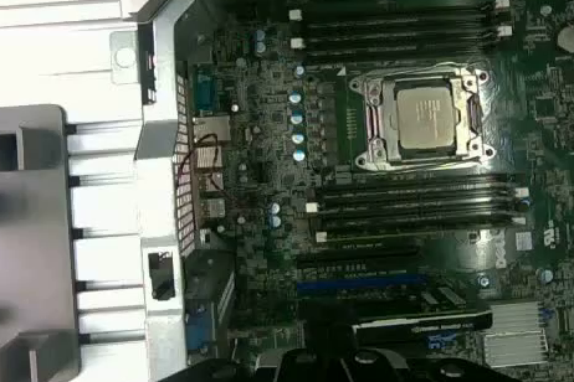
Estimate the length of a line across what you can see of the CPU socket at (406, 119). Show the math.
Physical size ≈ 8.4 cm
Edges: (365, 122), (481, 114)
Size in pixels = √((481 - 365)² + (122 - 114)²) = 116 px
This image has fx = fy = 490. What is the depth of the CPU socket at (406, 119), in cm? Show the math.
Distance = focal length · physical size / size in pixels = 490 · 8.4 / 116 = 35.5 cm
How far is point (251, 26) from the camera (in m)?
0.361
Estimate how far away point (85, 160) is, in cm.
37.3
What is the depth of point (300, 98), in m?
0.351
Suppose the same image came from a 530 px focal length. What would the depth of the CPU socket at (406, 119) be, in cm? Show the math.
Distance = focal length · physical size / size in pixels = 530 · 8.4 / 116 = 38.4 cm
